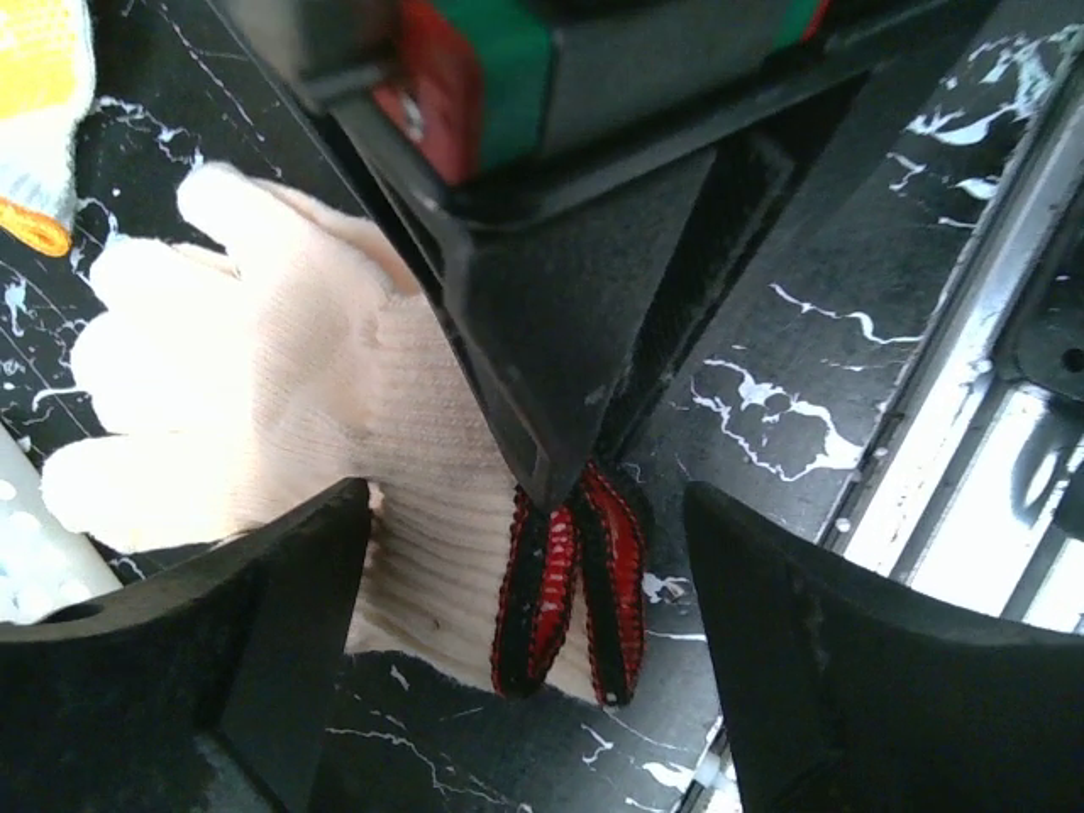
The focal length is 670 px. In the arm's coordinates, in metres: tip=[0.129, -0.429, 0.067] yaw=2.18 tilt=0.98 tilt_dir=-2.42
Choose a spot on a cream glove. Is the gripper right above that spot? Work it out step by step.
Cream glove: pixel (258, 373)
Spot straight below the gripper: (556, 492)
Gap right in the image ≈ -0.090 m
Gap up in the image ≈ 0.036 m
Image right, in the arm's axes = (cos(yaw), sin(yaw)) = (cos(2.18), sin(2.18)) = (-0.572, 0.820)
Image up, in the arm's axes = (-sin(yaw), cos(yaw)) = (-0.820, -0.572)
Move = gap right * image right + gap up * image up = -0.090 * (-0.572, 0.820) + 0.036 * (-0.820, -0.572) = (0.022, -0.094) m
New position = tip + move = (0.129, -0.429) + (0.022, -0.094) = (0.151, -0.523) m
Distance to move = sqrt(0.022^2 + (-0.094)^2) = 0.097 m
Lined up (within 0.02 m)? 0.097 >= 0.02, so no
